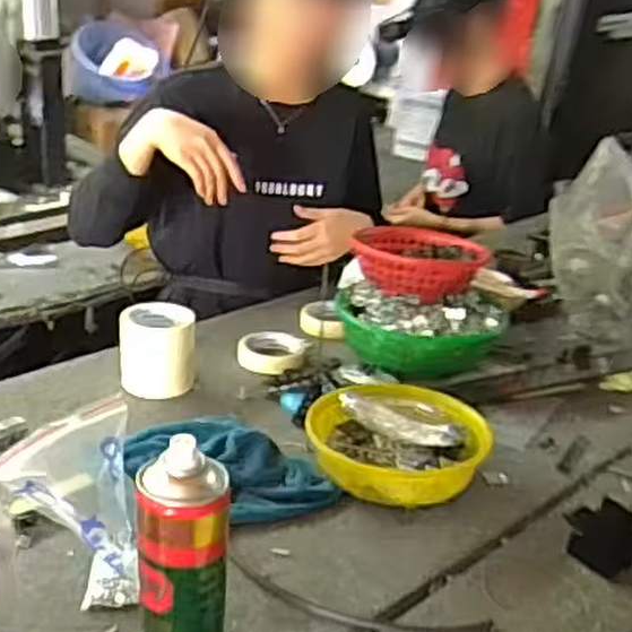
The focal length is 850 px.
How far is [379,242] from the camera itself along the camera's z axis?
1.409 metres

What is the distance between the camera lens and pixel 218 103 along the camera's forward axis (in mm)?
1564

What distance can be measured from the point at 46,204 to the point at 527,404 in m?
1.415

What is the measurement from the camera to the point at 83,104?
101.91 inches

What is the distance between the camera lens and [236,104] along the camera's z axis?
5.140 ft

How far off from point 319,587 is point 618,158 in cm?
110.9

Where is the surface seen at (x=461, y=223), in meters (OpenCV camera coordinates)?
(0.396, -0.244, 2.505)

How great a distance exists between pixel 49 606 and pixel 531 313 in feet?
3.533

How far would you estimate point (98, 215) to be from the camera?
1438 millimetres

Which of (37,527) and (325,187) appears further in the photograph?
(325,187)

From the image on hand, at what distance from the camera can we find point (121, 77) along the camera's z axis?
253.0 cm

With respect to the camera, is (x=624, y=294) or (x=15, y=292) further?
(x=15, y=292)

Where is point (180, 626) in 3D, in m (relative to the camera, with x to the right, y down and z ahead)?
(-0.097, 0.224, 0.583)

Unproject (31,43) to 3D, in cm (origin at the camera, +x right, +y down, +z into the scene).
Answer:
(-69.6, -65.0, 212.8)

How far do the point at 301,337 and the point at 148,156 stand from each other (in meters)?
0.366

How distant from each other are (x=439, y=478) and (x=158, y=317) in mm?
456

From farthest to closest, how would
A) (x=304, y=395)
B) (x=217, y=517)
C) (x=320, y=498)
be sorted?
1. (x=304, y=395)
2. (x=320, y=498)
3. (x=217, y=517)

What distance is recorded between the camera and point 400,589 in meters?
0.794

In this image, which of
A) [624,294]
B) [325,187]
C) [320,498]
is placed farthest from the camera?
[325,187]

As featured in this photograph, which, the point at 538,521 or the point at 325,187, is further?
the point at 325,187

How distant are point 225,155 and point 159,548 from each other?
0.879m

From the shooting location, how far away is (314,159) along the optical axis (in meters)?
1.642

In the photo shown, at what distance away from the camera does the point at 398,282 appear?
1320mm
